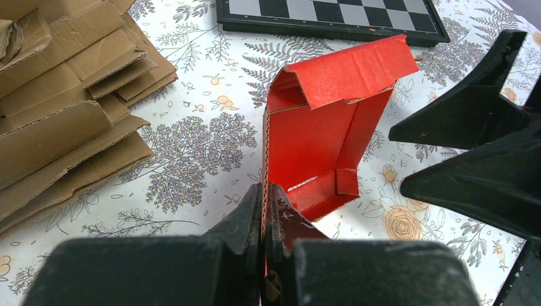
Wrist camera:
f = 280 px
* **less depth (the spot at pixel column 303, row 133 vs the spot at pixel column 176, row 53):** spot at pixel column 303, row 133
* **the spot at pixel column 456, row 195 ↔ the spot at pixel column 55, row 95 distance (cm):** 31.7
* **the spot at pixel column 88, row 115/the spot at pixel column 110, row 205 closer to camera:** spot at pixel column 88, row 115
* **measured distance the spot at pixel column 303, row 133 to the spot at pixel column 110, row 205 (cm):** 16.8
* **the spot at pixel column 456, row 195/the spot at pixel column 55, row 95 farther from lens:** spot at pixel column 55, row 95
